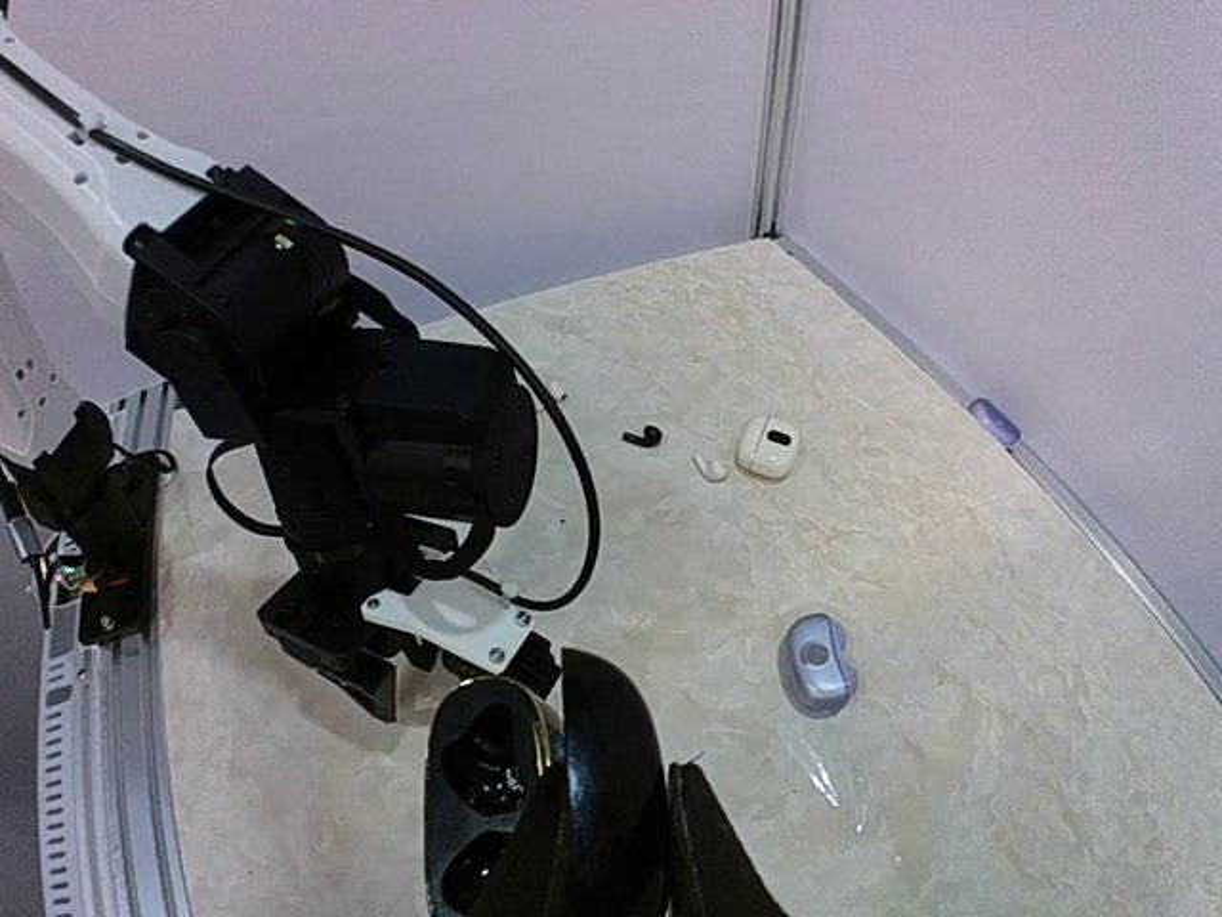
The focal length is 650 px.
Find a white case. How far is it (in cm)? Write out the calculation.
Position in the image: (768, 446)
Opposite edges: (742, 437), (796, 460)
Apparent size = sqrt((796 - 742)^2 + (460 - 437)^2) = 59 px
Actual size: about 4.5 cm
Depth = focal length * actual size / apparent size = 650 * 4.5 / 59 = 49.6 cm
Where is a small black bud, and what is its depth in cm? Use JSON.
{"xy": [648, 436], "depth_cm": 51.7}
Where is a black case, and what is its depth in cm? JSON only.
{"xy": [487, 767], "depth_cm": 10.3}
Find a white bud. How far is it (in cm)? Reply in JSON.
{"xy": [707, 469], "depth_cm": 49.8}
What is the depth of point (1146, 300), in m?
0.366
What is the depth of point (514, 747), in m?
0.103
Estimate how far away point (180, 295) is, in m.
0.178
